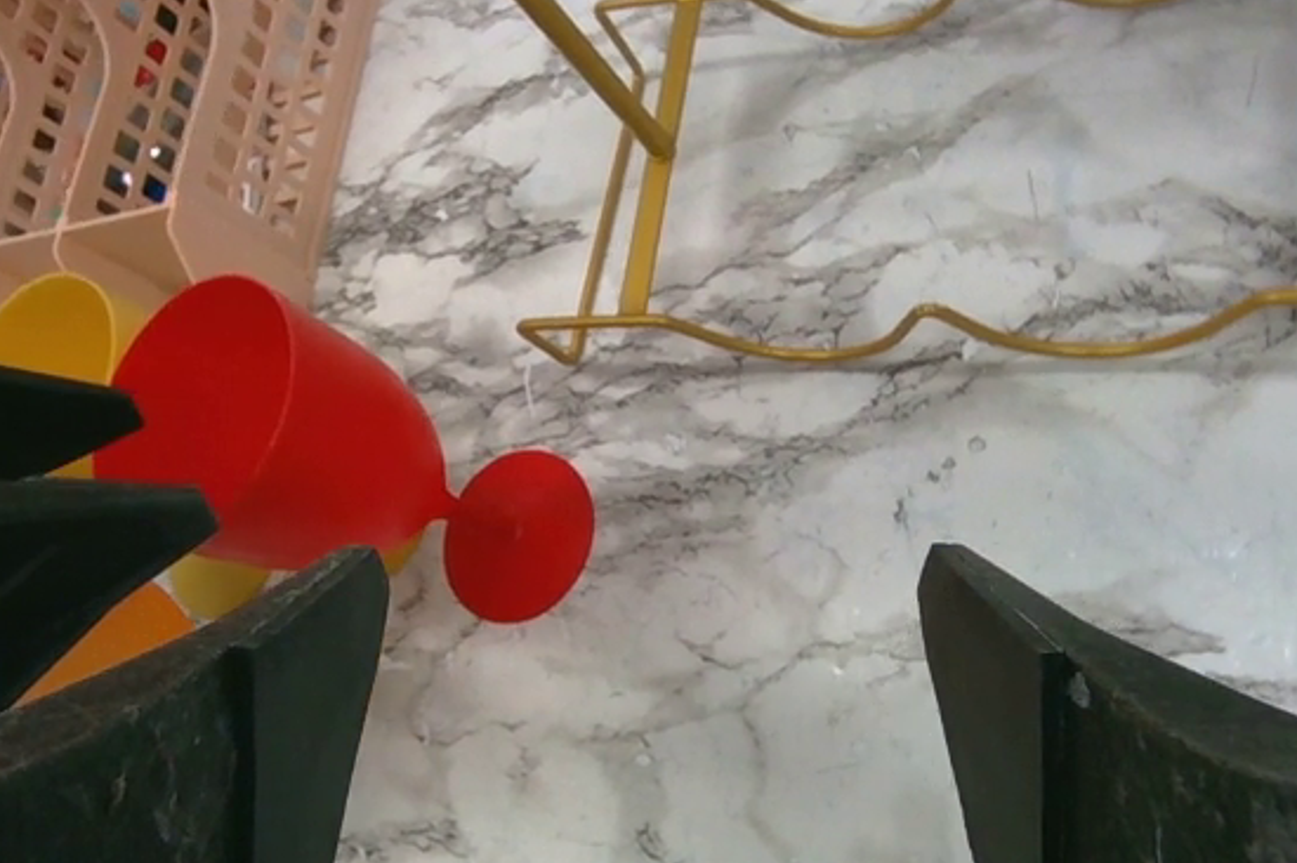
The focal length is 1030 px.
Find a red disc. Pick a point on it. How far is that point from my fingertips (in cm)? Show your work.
Where the fingertips would meet: at (655, 568), depth ≈ 14.9 cm
Red disc: at (522, 519), depth ≈ 43.3 cm
Forward = object depth - fingertip depth = 43.3 - 14.9 = 28.4 cm
Right of the fingertips ≈ -6.6 cm
Down from the fingertips ≈ 1.6 cm
Straight-line distance = √(forward² + right² + down²) = √(28.4² + (-6.6)² + 1.6²) = 29.2 cm
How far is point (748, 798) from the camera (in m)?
0.36
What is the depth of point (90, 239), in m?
0.50
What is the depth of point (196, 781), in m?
0.09
